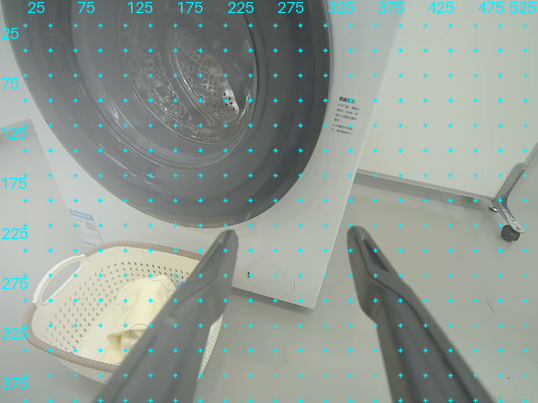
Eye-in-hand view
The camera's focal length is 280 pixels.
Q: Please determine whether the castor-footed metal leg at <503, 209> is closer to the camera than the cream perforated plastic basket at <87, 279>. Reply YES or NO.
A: NO.
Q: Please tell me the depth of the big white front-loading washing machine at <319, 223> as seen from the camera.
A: About 45.6 cm.
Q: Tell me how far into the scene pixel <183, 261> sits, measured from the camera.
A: It's 55.4 cm away.
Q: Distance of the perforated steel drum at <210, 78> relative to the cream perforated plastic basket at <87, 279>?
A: About 42.1 cm, straight-line.
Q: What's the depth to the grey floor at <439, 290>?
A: That's 68.6 cm.
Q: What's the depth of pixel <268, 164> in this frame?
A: 37.9 cm, roughly.
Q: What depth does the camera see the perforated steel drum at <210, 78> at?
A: 43.4 cm, roughly.
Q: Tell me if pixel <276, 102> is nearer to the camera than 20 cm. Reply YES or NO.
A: NO.
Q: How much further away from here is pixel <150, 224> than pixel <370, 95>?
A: Pixel <150, 224> is 24.7 cm farther back.
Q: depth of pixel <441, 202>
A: Roughly 104.9 cm.
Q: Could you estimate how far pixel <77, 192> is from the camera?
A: I'd estimate 59.4 cm.
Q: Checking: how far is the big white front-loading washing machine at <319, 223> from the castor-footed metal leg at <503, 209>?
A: approx 90.0 cm
